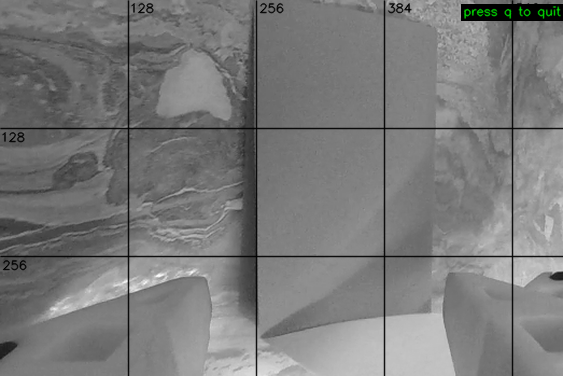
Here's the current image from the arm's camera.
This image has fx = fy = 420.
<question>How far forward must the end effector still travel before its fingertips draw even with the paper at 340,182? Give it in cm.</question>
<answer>6.2 centimetres</answer>
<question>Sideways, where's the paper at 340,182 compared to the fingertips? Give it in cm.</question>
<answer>0.6 centimetres right</answer>
